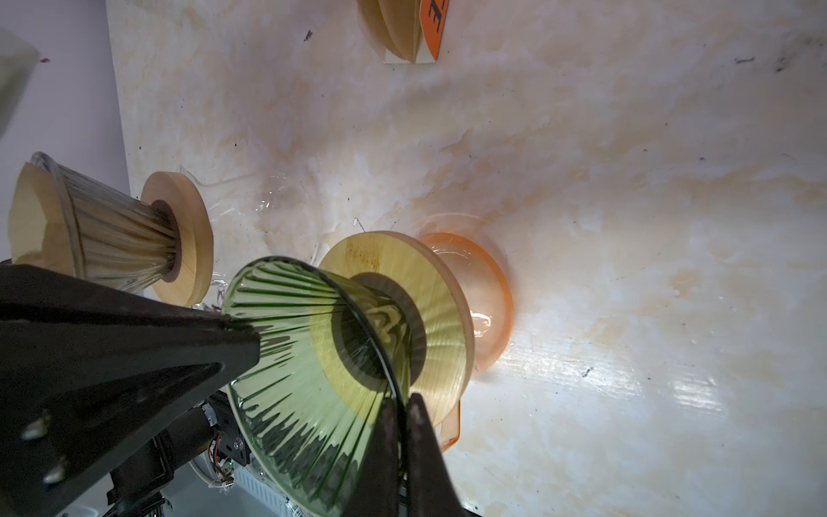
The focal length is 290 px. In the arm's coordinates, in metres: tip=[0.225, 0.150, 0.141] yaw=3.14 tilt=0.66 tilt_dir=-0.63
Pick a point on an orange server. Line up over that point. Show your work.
Orange server: pixel (488, 291)
Spot straight below the gripper: (449, 356)
Gap right in the image ≈ -0.009 m (measured in the arm's xy plane; from this camera angle, the point appears right of the landing spot)
Gap up in the image ≈ 0.006 m
Image right, in the arm's axes = (cos(yaw), sin(yaw)) = (cos(3.14), sin(3.14)) = (-1.000, 0.002)
Image up, in the arm's axes = (-sin(yaw), cos(yaw)) = (-0.002, -1.000)
Move = gap right × image right + gap up × image up = -0.009 × (-1.000, 0.002) + 0.006 × (-0.002, -1.000) = (0.009, -0.006) m
Goal = tip + move = (0.225, 0.150) + (0.009, -0.006) = (0.234, 0.144) m
Length of the move = √(0.009² + (-0.006)²) = 0.011 m
Lined up before the move (within 0.02 m)? 0.011 < 0.02, so yes
